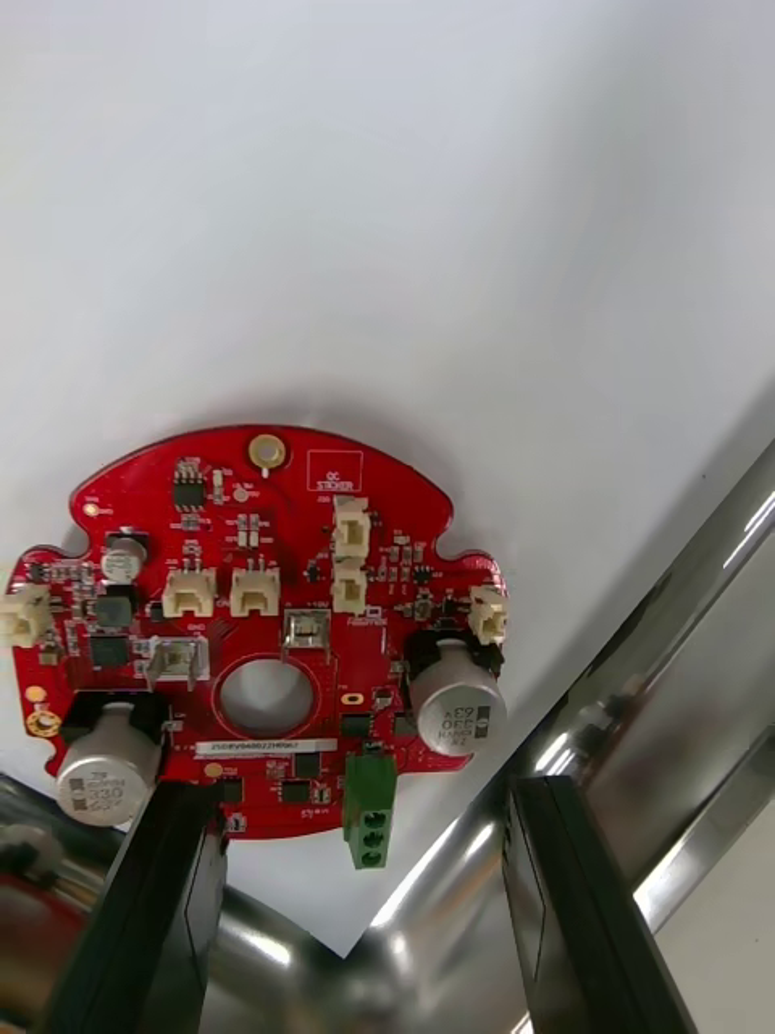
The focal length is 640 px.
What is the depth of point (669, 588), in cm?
13.4
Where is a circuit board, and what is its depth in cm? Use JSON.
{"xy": [331, 561], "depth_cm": 11.3}
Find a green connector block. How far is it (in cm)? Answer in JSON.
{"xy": [370, 787], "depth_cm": 12.4}
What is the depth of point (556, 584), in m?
0.13
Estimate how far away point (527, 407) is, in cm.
12.5
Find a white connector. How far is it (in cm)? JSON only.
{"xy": [28, 616], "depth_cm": 10.5}
